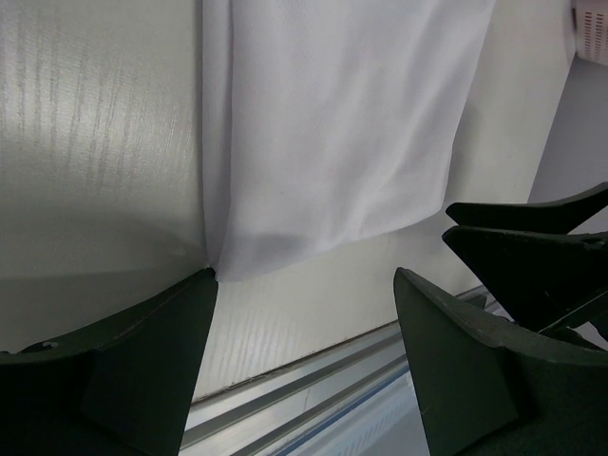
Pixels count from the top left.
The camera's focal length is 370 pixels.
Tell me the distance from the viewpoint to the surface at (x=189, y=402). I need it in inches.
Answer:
That's 4.8 in.
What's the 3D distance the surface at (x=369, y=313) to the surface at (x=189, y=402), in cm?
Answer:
~17.8 cm
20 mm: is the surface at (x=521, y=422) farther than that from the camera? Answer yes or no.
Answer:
yes
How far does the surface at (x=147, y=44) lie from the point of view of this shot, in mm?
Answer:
Looks like 108 mm.
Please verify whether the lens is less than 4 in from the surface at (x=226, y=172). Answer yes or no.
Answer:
no
